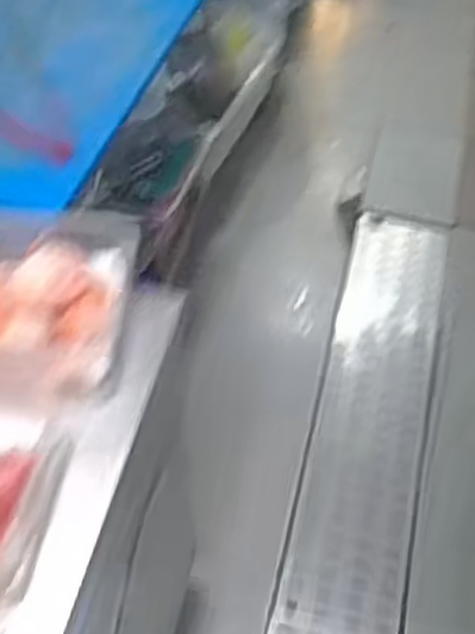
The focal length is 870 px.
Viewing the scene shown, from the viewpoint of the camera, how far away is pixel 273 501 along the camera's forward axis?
166.5cm

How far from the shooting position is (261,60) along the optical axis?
1832 millimetres

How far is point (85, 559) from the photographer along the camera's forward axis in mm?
766

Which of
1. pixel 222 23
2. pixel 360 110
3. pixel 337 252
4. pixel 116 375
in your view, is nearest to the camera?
pixel 116 375

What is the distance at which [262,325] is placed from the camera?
187.6 centimetres

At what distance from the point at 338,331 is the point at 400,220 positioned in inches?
13.70

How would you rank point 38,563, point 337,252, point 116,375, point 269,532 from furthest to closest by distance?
1. point 337,252
2. point 269,532
3. point 116,375
4. point 38,563

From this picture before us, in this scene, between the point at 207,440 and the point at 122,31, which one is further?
the point at 207,440

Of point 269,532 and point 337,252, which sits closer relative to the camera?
point 269,532

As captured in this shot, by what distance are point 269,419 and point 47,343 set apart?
3.240 ft

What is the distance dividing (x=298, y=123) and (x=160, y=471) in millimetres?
1250

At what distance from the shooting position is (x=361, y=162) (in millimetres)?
2196

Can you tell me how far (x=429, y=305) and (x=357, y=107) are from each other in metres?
0.678

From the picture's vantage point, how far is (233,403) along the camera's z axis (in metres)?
1.775

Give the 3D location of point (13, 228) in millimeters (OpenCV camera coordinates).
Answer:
(-237, -94, 911)

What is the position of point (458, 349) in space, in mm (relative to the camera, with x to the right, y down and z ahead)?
(468, 64, 1862)

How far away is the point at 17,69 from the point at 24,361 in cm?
45.8

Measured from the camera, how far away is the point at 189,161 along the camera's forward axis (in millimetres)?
1563

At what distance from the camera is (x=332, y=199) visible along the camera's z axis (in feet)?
7.069

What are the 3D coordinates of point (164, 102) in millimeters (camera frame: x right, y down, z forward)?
(-133, -390, 1543)

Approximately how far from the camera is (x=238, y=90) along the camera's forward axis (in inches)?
70.62

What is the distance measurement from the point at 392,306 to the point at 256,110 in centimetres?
52.9

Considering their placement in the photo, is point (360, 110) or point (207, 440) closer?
point (207, 440)
